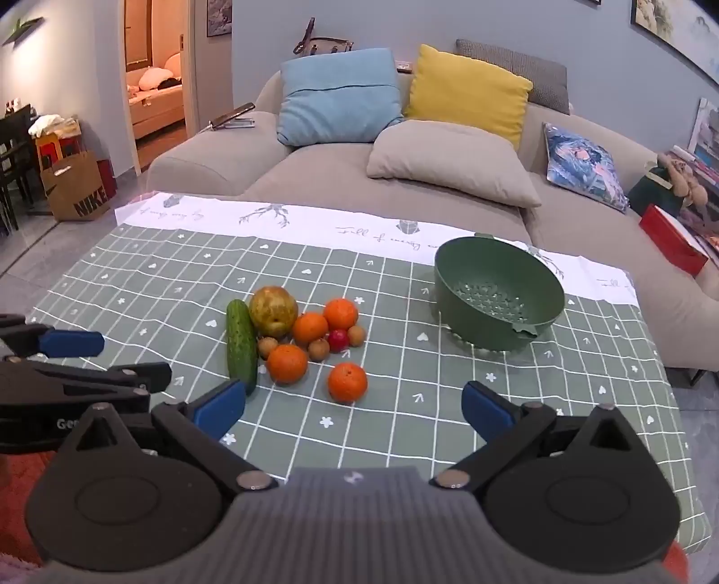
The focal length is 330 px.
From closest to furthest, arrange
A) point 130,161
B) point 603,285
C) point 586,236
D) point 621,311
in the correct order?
point 621,311 → point 603,285 → point 586,236 → point 130,161

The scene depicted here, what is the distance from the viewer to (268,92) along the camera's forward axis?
1.154 metres

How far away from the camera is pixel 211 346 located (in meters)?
0.409

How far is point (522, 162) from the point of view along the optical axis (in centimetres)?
110.2

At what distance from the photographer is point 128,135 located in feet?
5.604

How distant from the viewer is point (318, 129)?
3.338 feet

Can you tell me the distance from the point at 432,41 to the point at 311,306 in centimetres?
132.2

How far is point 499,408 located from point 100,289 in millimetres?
628

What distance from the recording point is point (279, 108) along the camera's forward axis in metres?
1.137

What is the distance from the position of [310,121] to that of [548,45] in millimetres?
1102

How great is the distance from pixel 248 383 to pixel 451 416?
0.229m

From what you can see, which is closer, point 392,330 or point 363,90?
point 392,330

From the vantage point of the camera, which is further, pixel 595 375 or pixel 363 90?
pixel 363 90

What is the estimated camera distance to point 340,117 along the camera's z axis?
100.7cm

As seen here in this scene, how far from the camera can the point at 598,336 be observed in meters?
0.460

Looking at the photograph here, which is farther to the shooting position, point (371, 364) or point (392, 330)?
point (392, 330)

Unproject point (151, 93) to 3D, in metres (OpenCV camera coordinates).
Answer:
(-2.207, -2.260, 2.603)

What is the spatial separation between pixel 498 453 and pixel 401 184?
80.2 centimetres

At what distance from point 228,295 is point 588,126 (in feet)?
4.824

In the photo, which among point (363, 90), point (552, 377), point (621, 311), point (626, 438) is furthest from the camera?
point (363, 90)

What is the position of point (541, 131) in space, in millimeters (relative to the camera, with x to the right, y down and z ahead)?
(717, -660, 1031)

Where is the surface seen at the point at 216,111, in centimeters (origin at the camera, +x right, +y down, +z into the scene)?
(-117.3, -162.0, 233.5)

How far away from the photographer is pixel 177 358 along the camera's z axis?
388 millimetres
